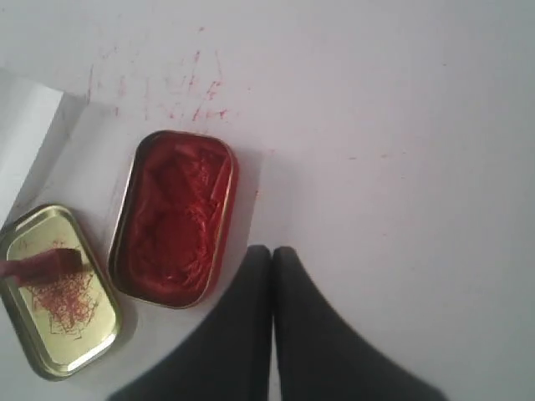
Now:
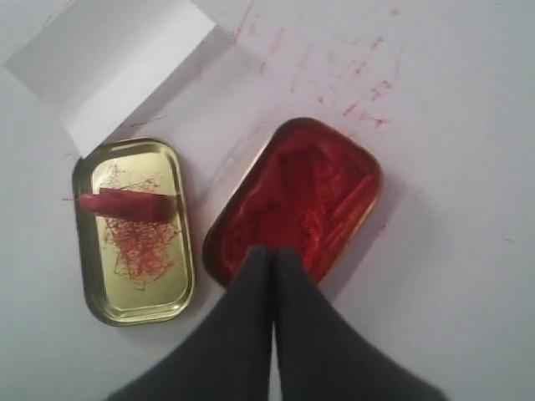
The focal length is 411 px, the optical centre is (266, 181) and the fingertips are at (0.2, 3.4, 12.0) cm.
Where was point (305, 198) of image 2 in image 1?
[185, 197]
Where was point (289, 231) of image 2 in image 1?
[181, 229]
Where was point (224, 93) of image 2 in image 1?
[93, 144]
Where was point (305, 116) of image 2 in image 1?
[156, 131]
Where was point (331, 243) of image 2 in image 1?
[217, 223]
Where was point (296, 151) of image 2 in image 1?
[163, 162]
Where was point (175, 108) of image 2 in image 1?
[58, 172]
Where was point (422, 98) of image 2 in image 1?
[247, 82]
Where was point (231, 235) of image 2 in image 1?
[135, 255]
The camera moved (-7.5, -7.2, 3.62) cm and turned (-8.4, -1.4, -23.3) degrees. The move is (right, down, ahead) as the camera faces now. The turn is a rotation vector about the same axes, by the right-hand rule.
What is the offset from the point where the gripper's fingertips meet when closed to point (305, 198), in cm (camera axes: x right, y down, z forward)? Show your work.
Match in image 1: (185, 197)
Lens distortion: small
Without the rotation = (185, 197) rotated by (8.4, 1.4, 23.3) degrees = (207, 107)
Disparity in x = 207 − 305 = -98 px
Pixels from centre = 207 − 266 = -59 px
Depth = (focal length × move right − pixels from centre × move ahead) / disparity = (411 × (-7.5) − (-59) × 3.62) / (-98) = (-3082.5 − (-213.58)) / (-98) = -2868.92 / (-98) = 29.3 cm
Right of the camera = (x − centre x) × depth / focal length = (305 − 266) × 29.3 / 411 = 2.8 cm
Down from the camera = (y − centre y) × depth / focal length = (198 − 181) × 29.3 / 411 = 1.2 cm
Offset = (right, down, depth) − fingertips = (2.8, 1.2, 29.3) − (0.2, 3.4, 12.0) = (2.6, -2.2, 17.3) cm
If I closed now, would that point be between the fingertips? no
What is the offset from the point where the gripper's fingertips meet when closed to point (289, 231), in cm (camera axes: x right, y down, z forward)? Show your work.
Match in image 1: (181, 229)
Lens distortion: small
Without the rotation = (181, 229) rotated by (8.4, 1.4, 23.3) degrees = (191, 135)
Disparity in x = 191 − 289 = -98 px
Pixels from centre = 191 − 266 = -75 px
Depth = (focal length × move right − pixels from centre × move ahead) / disparity = (411 × (-7.5) − (-75) × 3.62) / (-98) = (-3082.5 − (-271.5)) / (-98) = -2811 / (-98) = 28.7 cm
Right of the camera = (x − centre x) × depth / focal length = (289 − 266) × 28.7 / 411 = 1.6 cm
Down from the camera = (y − centre y) × depth / focal length = (231 − 181) × 28.7 / 411 = 3.5 cm
Offset = (right, down, depth) − fingertips = (1.6, 3.5, 28.7) − (0.2, 3.4, 12.0) = (1.4, 0.1, 16.7) cm
If I closed now, would that point be between the fingertips? no
